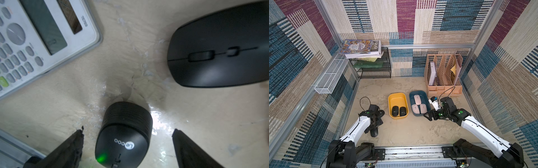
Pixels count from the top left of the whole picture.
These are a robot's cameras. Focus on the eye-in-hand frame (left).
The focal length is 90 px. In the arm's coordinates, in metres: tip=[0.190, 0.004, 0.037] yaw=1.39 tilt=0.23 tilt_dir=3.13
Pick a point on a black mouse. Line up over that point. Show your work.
Black mouse: pixel (123, 135)
Spot straight below the gripper: (130, 134)
Gap right in the image ≈ -0.006 m
Gap up in the image ≈ 0.002 m
Image right, in the arm's axes = (cos(yaw), sin(yaw)) = (cos(1.39), sin(1.39)) = (0.180, 0.984)
Image up, in the arm's axes = (-sin(yaw), cos(yaw)) = (-0.984, 0.180)
Move = gap right · image right + gap up · image up = -0.006 · (0.180, 0.984) + 0.002 · (-0.984, 0.180) = (-0.003, -0.006) m
Goal = tip + move = (0.190, 0.004) + (-0.003, -0.006) = (0.187, -0.002) m
Distance to move = √((-0.003)² + (-0.006)²) = 0.007 m
Lined up already (within 0.02 m)? 0.007 < 0.02, so yes
